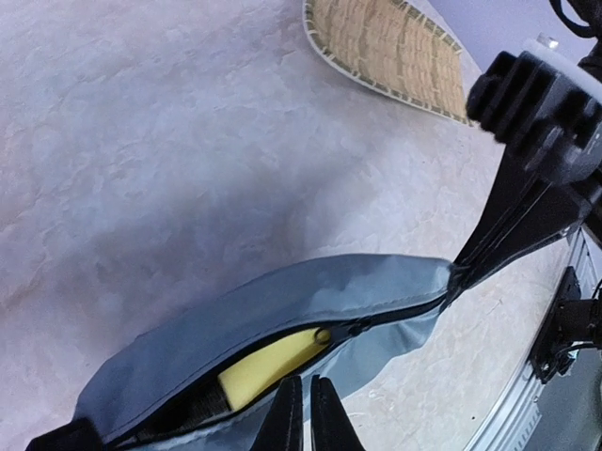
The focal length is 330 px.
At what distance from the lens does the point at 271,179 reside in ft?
0.812

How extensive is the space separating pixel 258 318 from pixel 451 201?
0.272 meters

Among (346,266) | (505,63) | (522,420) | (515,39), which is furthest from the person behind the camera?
(515,39)

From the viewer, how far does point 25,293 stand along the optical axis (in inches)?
6.40

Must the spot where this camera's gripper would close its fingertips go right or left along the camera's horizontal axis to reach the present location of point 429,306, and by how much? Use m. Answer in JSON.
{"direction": "right", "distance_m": 0.059}

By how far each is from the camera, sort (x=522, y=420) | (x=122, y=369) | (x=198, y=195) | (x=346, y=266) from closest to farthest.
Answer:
1. (x=122, y=369)
2. (x=346, y=266)
3. (x=198, y=195)
4. (x=522, y=420)

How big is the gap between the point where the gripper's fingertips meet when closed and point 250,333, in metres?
0.033

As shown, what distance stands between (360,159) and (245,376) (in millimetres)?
218

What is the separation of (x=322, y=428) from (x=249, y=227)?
17.9 cm

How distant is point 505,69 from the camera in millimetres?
65

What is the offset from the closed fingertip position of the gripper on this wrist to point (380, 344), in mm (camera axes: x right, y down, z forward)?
(37, 6, 56)

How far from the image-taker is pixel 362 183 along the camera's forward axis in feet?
0.921

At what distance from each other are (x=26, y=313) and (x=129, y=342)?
7.6 centimetres

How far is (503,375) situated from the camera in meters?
0.319

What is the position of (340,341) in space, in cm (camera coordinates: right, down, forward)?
(1.6, 4.8, 13.1)

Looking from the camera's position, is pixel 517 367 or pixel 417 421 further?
pixel 517 367

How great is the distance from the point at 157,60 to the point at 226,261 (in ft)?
0.558

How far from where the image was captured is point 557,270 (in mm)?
410

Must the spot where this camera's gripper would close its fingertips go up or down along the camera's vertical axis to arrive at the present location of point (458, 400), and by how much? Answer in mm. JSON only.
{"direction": "down", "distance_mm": 129}

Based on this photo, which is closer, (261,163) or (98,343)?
(98,343)

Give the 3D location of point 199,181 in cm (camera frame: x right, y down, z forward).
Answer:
(-7.2, -3.1, 22.6)

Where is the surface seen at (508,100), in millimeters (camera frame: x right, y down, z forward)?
(48, -29, 63)

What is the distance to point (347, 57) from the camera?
0.953 ft

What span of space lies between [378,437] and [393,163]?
249 mm

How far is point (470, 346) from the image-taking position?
0.302 metres

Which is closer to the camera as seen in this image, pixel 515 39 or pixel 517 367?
pixel 517 367

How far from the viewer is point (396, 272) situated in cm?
14.5
